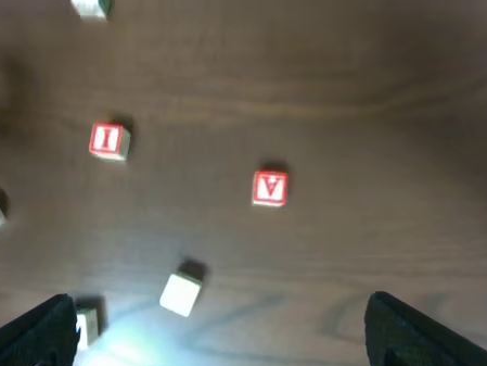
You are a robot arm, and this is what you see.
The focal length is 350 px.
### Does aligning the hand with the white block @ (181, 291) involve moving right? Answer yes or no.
No.

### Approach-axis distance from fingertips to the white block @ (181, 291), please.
About 19.1 cm.

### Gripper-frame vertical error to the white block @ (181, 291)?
15.2 cm down.

